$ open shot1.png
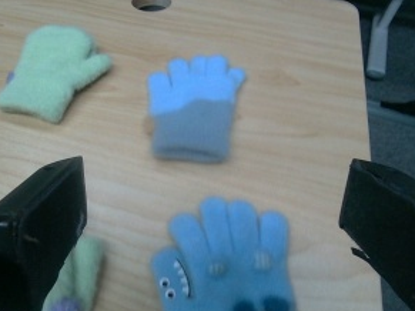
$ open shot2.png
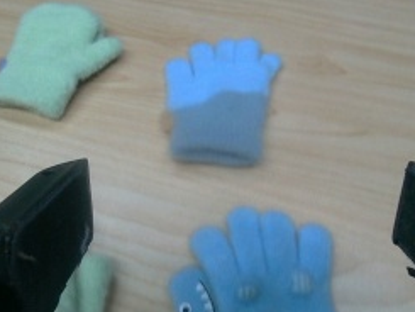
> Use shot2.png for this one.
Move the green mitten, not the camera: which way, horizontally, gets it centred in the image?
right
